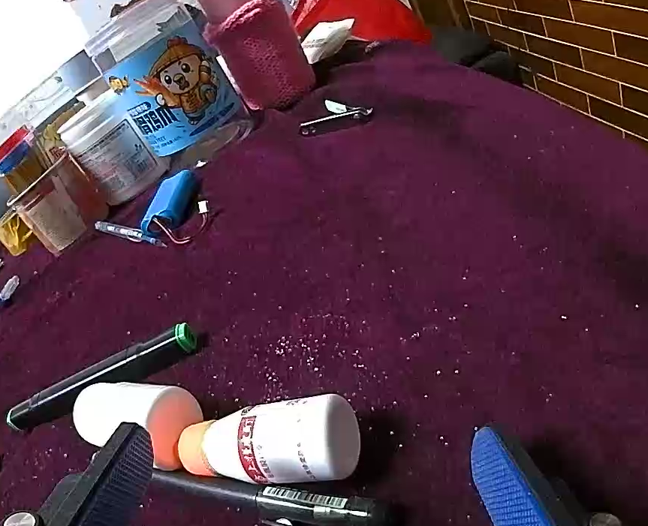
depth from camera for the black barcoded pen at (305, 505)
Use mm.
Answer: I'd estimate 126 mm.
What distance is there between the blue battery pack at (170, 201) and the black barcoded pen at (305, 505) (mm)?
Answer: Looks like 271 mm.
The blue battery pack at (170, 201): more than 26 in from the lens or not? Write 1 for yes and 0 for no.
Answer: 0
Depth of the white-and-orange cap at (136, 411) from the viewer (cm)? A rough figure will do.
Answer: The camera is 16 cm from the white-and-orange cap at (136, 411).
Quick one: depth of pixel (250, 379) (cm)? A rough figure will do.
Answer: Roughly 19 cm.
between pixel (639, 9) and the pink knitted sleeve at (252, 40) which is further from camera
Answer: Pixel (639, 9) is the more distant one.
